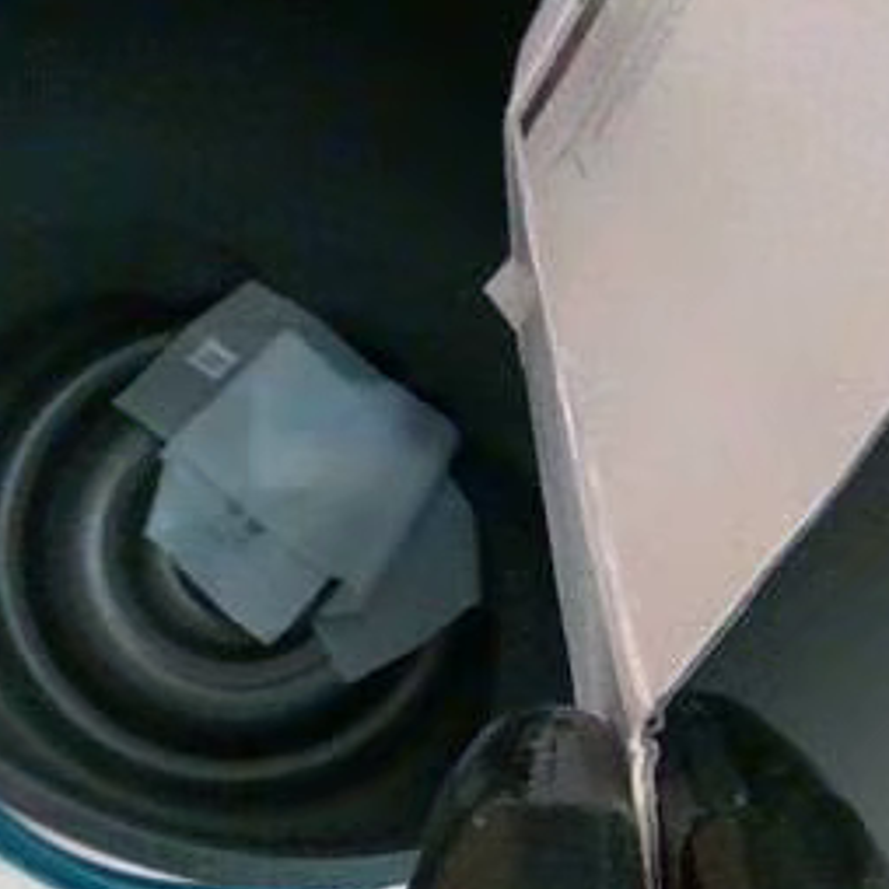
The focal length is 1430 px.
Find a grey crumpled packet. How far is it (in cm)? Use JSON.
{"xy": [299, 488], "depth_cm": 63.8}
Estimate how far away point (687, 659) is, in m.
0.094
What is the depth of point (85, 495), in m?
0.620
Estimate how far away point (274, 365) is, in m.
0.637
